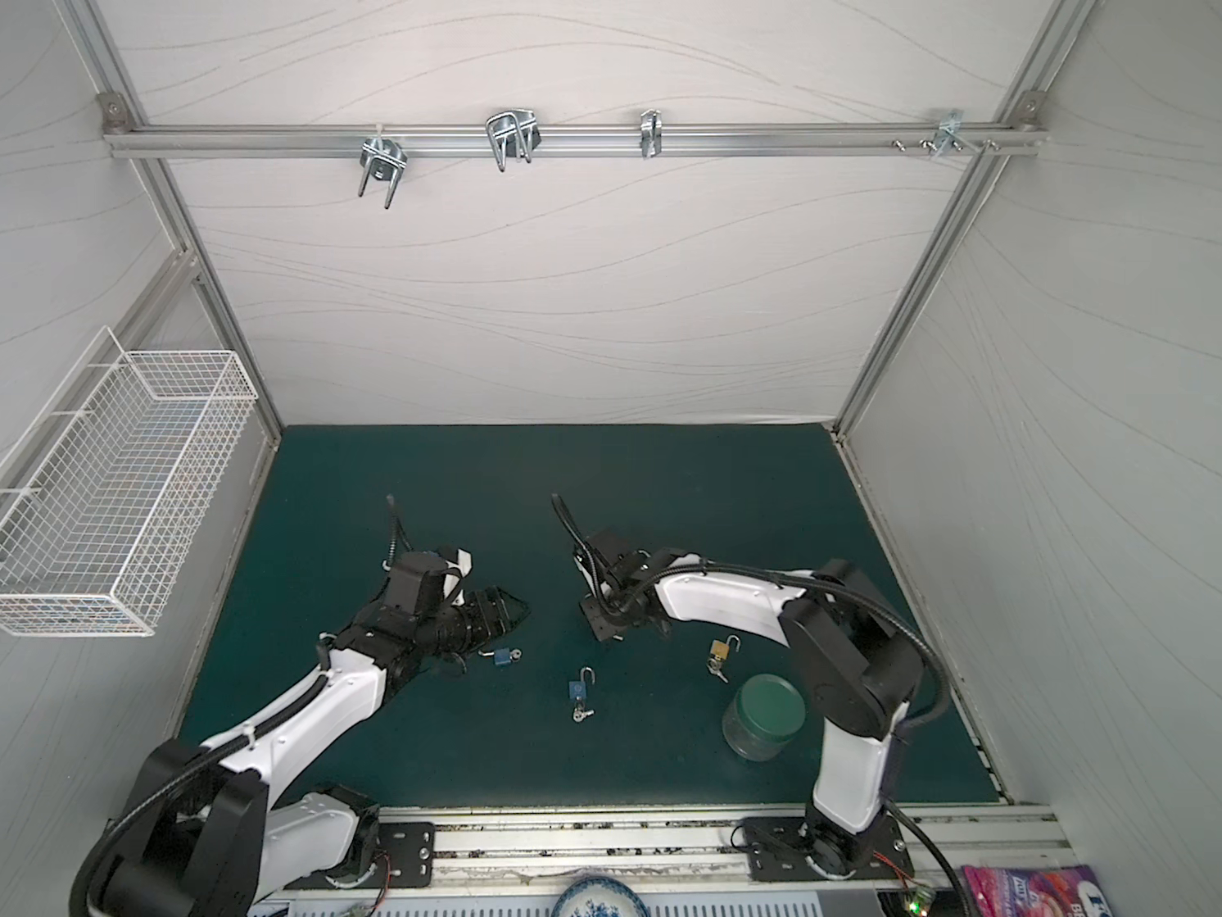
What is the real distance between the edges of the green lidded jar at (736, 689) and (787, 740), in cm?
8.4
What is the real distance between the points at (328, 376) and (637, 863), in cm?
96.5
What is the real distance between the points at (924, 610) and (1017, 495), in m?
0.286
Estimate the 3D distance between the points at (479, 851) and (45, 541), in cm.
62.3
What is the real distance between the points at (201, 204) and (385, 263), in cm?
27.8
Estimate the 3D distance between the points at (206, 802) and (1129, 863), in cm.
97.4
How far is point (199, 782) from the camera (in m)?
0.453
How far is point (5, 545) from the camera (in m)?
0.596
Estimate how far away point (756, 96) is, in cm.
80.2
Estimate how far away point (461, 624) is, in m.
0.749
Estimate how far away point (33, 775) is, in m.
0.663
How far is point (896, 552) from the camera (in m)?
1.119
